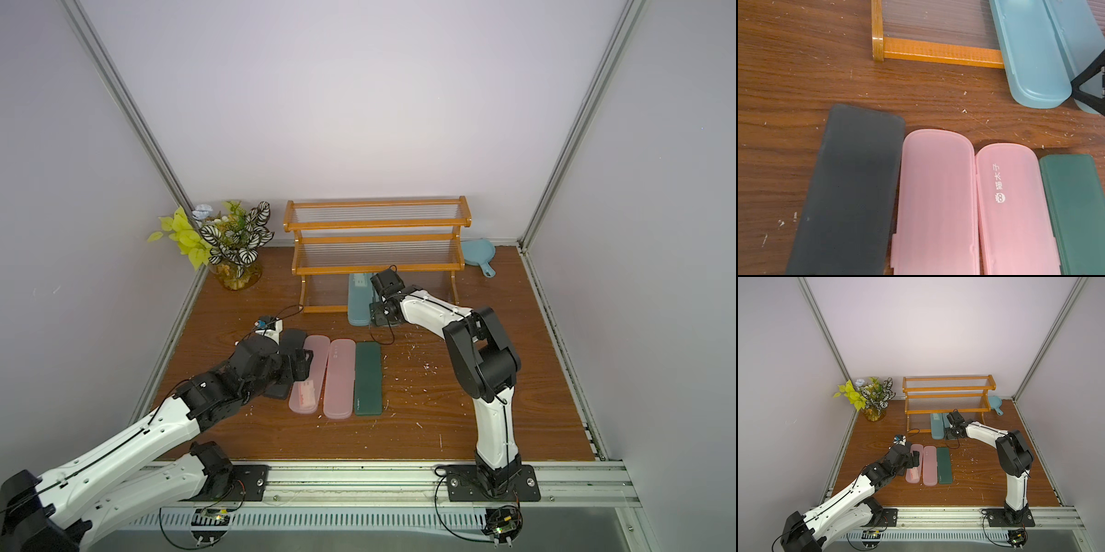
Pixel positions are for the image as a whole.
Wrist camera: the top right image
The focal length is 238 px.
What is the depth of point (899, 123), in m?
0.229
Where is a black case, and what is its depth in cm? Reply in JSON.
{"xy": [852, 202], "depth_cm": 19.5}
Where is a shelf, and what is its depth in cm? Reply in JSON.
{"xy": [939, 53], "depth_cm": 27.6}
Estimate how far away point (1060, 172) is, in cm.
26.5
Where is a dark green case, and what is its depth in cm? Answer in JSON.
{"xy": [1080, 209], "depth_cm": 25.6}
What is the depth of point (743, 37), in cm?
24.3
